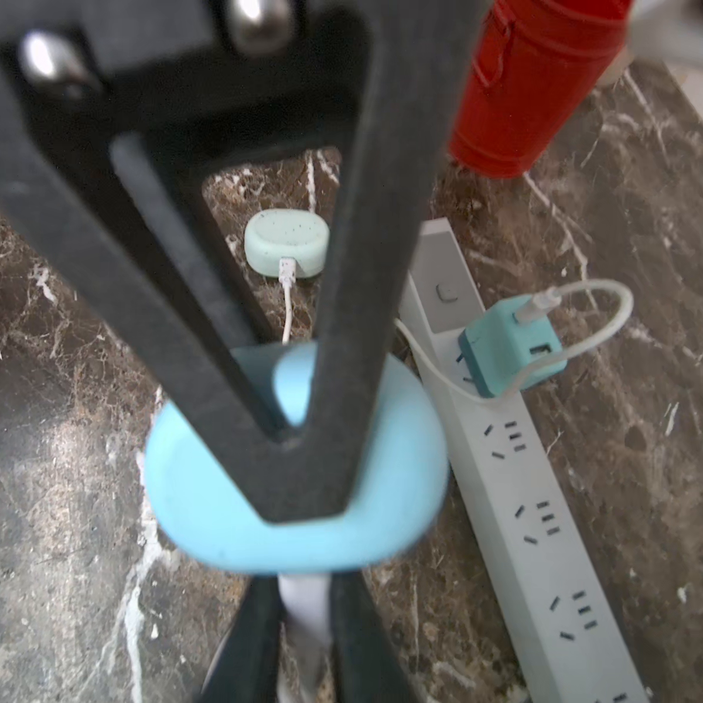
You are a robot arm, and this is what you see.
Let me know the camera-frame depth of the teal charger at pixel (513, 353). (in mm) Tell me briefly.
196 millimetres from the camera.
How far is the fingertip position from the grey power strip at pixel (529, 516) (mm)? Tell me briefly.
approx 171 millimetres
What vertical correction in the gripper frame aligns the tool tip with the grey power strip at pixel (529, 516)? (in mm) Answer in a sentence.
The up/down offset of the grey power strip at pixel (529, 516) from the tool axis, in the tool frame, is 82 millimetres down.
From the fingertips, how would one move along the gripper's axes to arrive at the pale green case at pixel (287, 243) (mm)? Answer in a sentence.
You'd move 13 millimetres left, 31 millimetres up and 195 millimetres forward.
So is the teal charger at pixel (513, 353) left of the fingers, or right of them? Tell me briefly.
Right, that's it.
